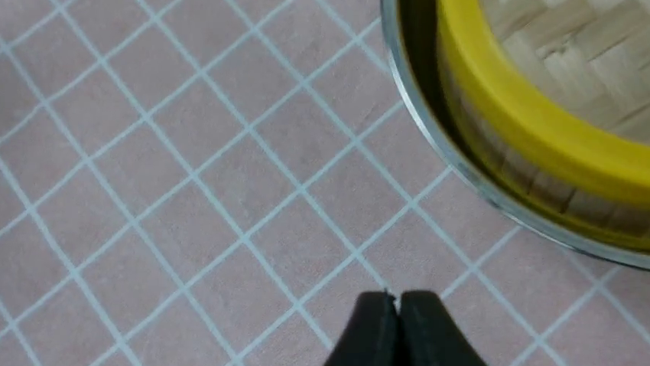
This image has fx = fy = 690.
Along the viewing direction, how far away is the surface at x=544, y=202? -> Roughly 10.6 inches.
Along the viewing direction, how far away is the surface at x=592, y=290? -> Roughly 12.0 inches.
Along the viewing direction, how far away is the surface at x=581, y=130? -> Roughly 9.0 inches.
Along the viewing direction, how far away is the surface at x=629, y=199? -> Roughly 9.3 inches.
Along the viewing direction, how far away is the surface at x=275, y=63? -> Roughly 14.6 inches.
Along the viewing direction, how far away is the surface at x=274, y=325? -> Roughly 13.1 inches.
